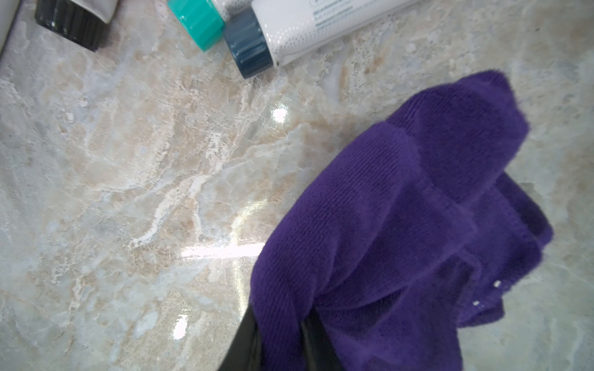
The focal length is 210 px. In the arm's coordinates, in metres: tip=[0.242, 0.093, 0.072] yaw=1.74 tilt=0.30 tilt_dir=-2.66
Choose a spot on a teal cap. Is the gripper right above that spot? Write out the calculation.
Teal cap: pixel (196, 13)
Going straight down, the gripper lands at: (288, 304)
Error right in the picture: about -0.052 m
Error up in the picture: about 0.131 m
Picture right, in the arm's axes = (cos(yaw), sin(yaw)) = (cos(1.74), sin(1.74)) = (-0.168, 0.986)
Picture up, in the arm's axes = (-sin(yaw), cos(yaw)) = (-0.986, -0.168)
Move = error right * picture right + error up * picture up = -0.052 * (-0.168, 0.986) + 0.131 * (-0.986, -0.168) = (-0.120, -0.073) m
Target = tip + move = (0.242, 0.093) + (-0.120, -0.073) = (0.122, 0.020) m
Length of the move = sqrt((-0.120)^2 + (-0.073)^2) = 0.140 m
Lined up (within 0.02 m)? 0.140 >= 0.02, so no
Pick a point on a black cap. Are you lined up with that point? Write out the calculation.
Black cap: pixel (242, 32)
Going straight down, the gripper lands at: (288, 304)
Error right in the picture: about -0.027 m
Error up in the picture: about 0.120 m
Picture right, in the arm's axes = (cos(yaw), sin(yaw)) = (cos(1.74), sin(1.74)) = (-0.168, 0.986)
Picture up, in the arm's axes = (-sin(yaw), cos(yaw)) = (-0.986, -0.168)
Move = error right * picture right + error up * picture up = -0.027 * (-0.168, 0.986) + 0.120 * (-0.986, -0.168) = (-0.114, -0.047) m
Target = tip + move = (0.242, 0.093) + (-0.114, -0.047) = (0.128, 0.046) m
Length of the move = sqrt((-0.114)^2 + (-0.047)^2) = 0.123 m
Lined up (within 0.02 m)? 0.123 >= 0.02, so no
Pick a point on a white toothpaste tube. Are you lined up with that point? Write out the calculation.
White toothpaste tube: pixel (281, 28)
Going straight down, the gripper lands at: (288, 304)
Error right in the picture: about -0.008 m
Error up in the picture: about 0.122 m
Picture right, in the arm's axes = (cos(yaw), sin(yaw)) = (cos(1.74), sin(1.74)) = (-0.168, 0.986)
Picture up, in the arm's axes = (-sin(yaw), cos(yaw)) = (-0.986, -0.168)
Move = error right * picture right + error up * picture up = -0.008 * (-0.168, 0.986) + 0.122 * (-0.986, -0.168) = (-0.119, -0.028) m
Target = tip + move = (0.242, 0.093) + (-0.119, -0.028) = (0.123, 0.065) m
Length of the move = sqrt((-0.119)^2 + (-0.028)^2) = 0.122 m
Lined up (within 0.02 m)? 0.122 >= 0.02, so no
